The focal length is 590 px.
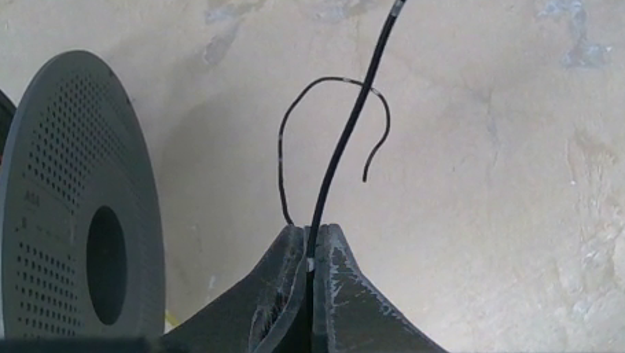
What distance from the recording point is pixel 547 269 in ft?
1.265

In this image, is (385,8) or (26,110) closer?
(26,110)

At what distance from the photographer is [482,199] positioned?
386mm

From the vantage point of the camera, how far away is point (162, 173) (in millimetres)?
386

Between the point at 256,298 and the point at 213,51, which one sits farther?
the point at 213,51

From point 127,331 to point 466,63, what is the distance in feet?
0.855

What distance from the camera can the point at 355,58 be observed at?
386 mm

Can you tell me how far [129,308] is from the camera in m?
0.306

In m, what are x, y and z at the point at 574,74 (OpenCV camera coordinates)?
(0.178, -0.069, 0.386)

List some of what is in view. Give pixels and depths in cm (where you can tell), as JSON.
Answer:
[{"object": "black wire", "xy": [392, 17]}, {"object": "spool", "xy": [63, 161], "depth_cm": 23.5}]

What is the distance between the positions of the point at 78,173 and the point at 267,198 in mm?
153

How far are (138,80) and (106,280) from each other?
0.483 feet

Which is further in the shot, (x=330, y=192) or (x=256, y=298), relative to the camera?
(x=330, y=192)

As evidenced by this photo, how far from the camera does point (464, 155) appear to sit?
1.266 feet

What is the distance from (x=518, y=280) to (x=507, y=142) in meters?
0.092

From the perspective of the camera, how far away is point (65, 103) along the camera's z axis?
0.242 meters

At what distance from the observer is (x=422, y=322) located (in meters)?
0.385

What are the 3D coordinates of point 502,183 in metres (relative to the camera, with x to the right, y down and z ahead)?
(0.126, 0.004, 0.386)
